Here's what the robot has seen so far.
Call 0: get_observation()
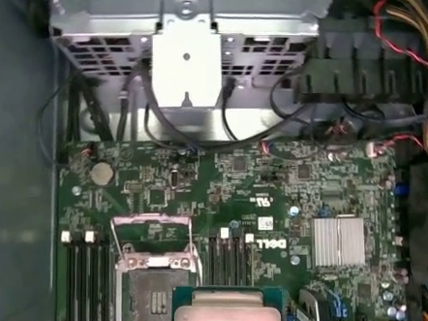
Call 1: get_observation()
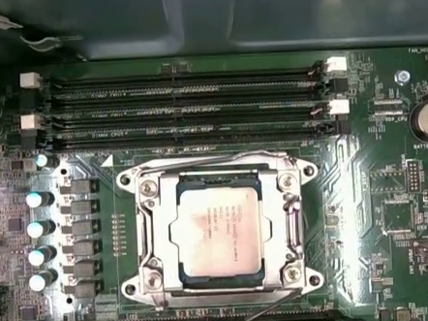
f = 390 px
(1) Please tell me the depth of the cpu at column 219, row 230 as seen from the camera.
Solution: Roughly 188 mm
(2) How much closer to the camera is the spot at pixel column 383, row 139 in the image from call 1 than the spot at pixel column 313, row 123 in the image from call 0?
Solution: 147 mm
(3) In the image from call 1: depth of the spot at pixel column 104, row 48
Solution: Roughly 193 mm
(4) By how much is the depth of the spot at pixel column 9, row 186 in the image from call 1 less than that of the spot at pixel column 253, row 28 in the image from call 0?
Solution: 87 mm
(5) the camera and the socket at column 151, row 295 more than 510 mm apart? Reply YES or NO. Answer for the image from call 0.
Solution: NO
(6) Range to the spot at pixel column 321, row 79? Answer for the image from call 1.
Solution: Roughly 197 mm
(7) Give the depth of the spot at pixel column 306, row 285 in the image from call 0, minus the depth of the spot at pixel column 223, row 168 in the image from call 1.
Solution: 141 mm
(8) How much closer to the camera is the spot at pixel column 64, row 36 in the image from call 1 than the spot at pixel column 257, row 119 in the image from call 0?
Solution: 190 mm
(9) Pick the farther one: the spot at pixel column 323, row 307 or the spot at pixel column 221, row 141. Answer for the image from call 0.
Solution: The spot at pixel column 221, row 141
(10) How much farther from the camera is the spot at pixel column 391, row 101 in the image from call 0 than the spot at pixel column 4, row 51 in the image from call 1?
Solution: 120 mm
